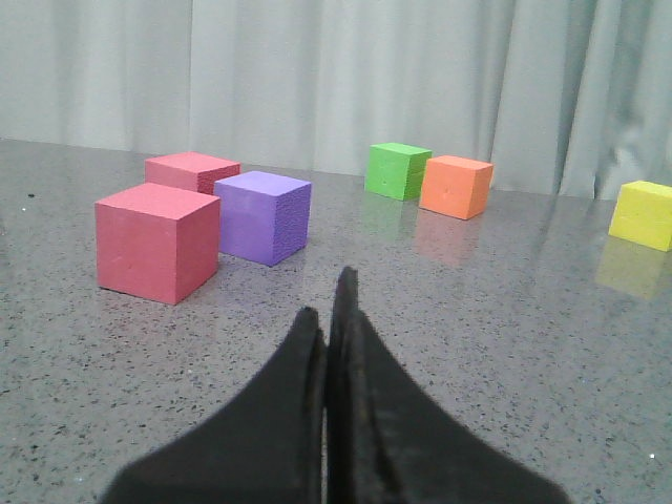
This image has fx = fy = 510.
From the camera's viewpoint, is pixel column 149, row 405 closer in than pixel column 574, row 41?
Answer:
Yes
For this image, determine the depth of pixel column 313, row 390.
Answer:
Around 3.5 inches
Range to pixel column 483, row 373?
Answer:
Around 12.0 inches
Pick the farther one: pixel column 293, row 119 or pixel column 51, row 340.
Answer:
Pixel column 293, row 119
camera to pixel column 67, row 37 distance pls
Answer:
Around 28.8 inches
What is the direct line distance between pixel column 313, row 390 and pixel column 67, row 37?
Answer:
Around 31.6 inches
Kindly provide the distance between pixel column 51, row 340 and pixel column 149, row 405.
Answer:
Around 3.4 inches
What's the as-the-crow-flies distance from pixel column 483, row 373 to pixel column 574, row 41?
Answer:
Around 22.9 inches
